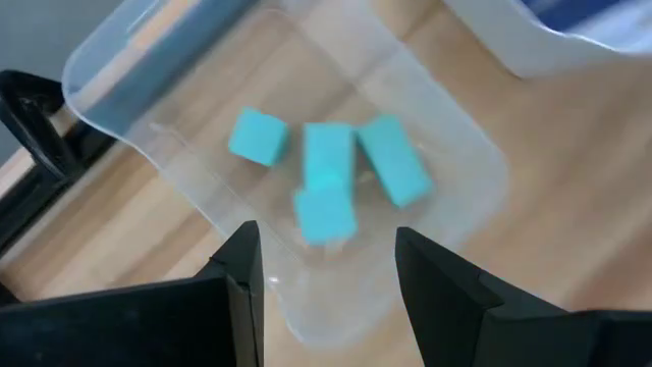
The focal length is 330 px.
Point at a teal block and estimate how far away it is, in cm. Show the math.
Position in the image: (259, 136)
Edges: (235, 128), (283, 147)
Apparent size = sqrt((283 - 235)**2 + (147 - 128)**2) = 52 px
Real size ~ 3.4 cm
Depth = focal length * real size / apparent size = 330 * 3.4 / 52 = 21.6 cm
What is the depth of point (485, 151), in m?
0.243
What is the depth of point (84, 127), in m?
0.225
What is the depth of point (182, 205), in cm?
24.3
